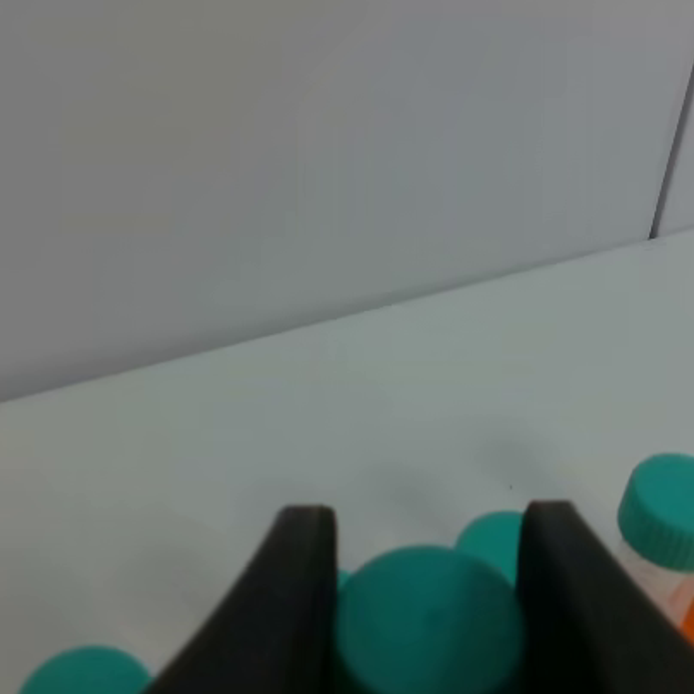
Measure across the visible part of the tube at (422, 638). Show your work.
Physical size ≈ 1.9 cm
Opposite edges: (335, 638), (523, 638)
Size in pixels = 523 − 335 = 188 px
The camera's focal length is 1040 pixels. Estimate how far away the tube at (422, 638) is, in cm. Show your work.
Distance from the camera = focal length × physical size / size in pixels = 1040 × 1.9 / 188 = 10.5 cm
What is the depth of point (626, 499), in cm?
21.3
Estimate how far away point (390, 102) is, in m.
0.387
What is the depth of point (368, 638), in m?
0.103
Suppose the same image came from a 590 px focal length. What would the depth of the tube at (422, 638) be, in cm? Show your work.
Distance from the camera = focal length × physical size / size in pixels = 590 × 1.9 / 188 = 6.0 cm
